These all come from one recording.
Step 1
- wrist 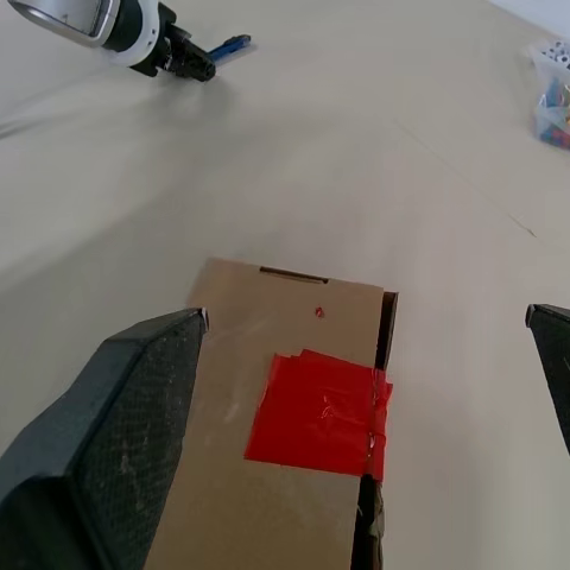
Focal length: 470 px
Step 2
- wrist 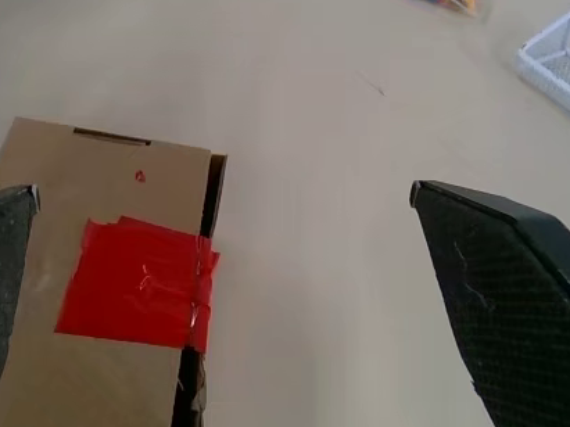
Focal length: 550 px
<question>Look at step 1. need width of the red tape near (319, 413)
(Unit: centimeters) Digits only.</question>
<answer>5.0</answer>
